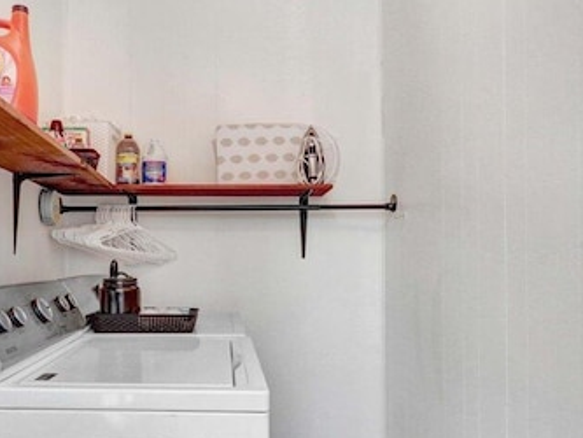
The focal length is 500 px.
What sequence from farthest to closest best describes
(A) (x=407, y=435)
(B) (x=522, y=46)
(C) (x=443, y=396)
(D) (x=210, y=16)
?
(D) (x=210, y=16), (A) (x=407, y=435), (C) (x=443, y=396), (B) (x=522, y=46)

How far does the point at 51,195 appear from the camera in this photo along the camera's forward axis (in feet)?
6.85

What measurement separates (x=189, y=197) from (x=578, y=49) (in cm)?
165

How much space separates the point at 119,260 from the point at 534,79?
175cm

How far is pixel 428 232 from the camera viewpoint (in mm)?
2024

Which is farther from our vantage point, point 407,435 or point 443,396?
point 407,435

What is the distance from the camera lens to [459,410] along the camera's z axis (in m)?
1.70

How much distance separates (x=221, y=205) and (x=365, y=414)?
1228 millimetres

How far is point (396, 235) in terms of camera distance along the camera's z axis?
93.4 inches

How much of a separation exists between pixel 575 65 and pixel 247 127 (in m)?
1.33

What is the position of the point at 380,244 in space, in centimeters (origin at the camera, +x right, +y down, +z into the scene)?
(41, 14, 255)

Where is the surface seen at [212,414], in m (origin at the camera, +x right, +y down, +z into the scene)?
(-0.15, 0.36, 0.88)

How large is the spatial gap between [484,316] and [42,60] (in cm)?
201

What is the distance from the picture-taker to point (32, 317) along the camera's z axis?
1.17 meters

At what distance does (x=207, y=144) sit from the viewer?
8.19 ft

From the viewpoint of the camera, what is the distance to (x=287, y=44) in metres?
2.61

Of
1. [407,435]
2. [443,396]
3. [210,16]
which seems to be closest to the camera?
[443,396]

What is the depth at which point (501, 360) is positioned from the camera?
1472 mm

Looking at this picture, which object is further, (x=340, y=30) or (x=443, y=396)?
(x=340, y=30)

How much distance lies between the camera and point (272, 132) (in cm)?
231

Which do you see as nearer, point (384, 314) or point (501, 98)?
point (501, 98)

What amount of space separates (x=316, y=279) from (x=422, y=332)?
24.1 inches

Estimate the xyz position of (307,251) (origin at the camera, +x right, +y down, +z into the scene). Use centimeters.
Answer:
(6, 17, 249)
